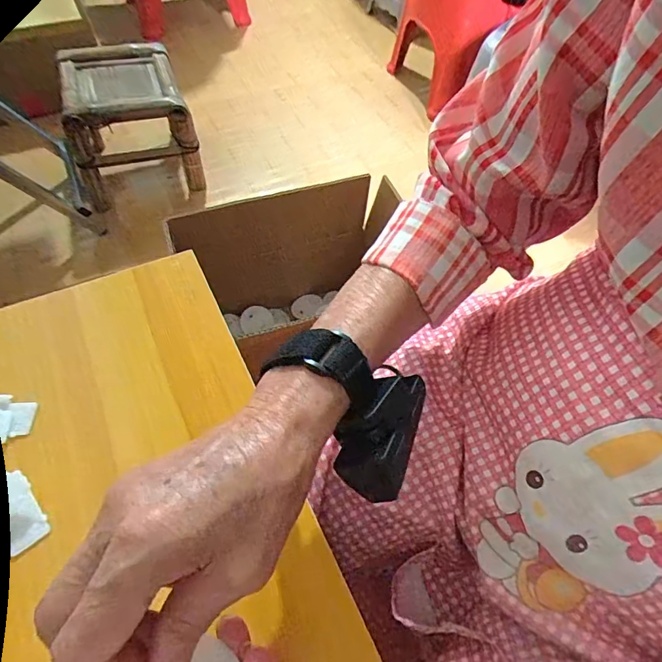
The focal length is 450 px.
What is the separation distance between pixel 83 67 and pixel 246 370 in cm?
104.5

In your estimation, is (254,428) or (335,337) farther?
(335,337)

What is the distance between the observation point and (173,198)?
109.8cm

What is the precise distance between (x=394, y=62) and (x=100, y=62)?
1.013 meters

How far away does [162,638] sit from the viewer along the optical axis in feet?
0.571

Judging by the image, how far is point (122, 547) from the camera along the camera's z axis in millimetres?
153

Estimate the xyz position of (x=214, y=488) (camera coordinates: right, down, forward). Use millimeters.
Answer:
(-44, 59, 168)

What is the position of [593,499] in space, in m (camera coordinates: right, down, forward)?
(0.138, 0.089, 0.236)

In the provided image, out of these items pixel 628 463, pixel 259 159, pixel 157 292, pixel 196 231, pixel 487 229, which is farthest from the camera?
pixel 259 159

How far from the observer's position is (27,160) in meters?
1.075

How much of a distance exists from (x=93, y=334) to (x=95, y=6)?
1.632 metres

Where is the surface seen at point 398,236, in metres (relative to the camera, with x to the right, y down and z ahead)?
(0.041, -0.057, 0.270)

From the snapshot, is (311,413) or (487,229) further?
(487,229)

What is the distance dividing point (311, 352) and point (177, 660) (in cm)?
13.4

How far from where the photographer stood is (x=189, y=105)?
1.242 meters

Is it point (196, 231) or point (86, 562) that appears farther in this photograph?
point (196, 231)

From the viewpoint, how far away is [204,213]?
690mm

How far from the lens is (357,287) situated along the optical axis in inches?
10.23

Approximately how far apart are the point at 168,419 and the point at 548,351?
0.834 feet

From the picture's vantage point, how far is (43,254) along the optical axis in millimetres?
997

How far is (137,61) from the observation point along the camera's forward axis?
3.364ft

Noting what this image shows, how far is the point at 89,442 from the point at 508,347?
28.5 centimetres

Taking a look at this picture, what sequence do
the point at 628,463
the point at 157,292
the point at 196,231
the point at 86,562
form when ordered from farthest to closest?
the point at 196,231
the point at 157,292
the point at 628,463
the point at 86,562
